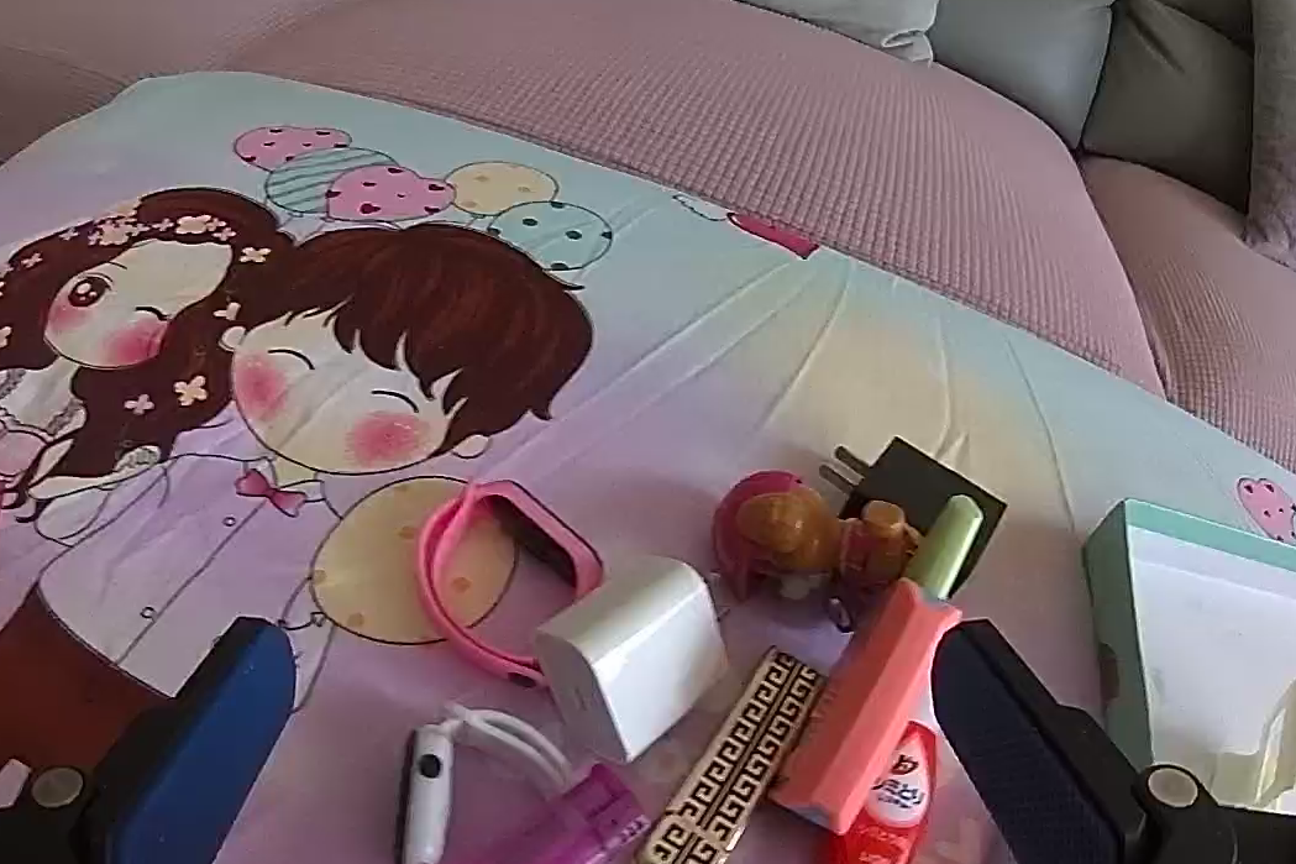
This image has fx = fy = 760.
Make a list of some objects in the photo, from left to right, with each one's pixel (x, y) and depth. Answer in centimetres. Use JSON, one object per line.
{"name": "pink smart band", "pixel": [540, 533], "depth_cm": 23.0}
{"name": "white power adapter", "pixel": [622, 664], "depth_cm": 18.1}
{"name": "brown toy figure", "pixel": [793, 537], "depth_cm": 21.5}

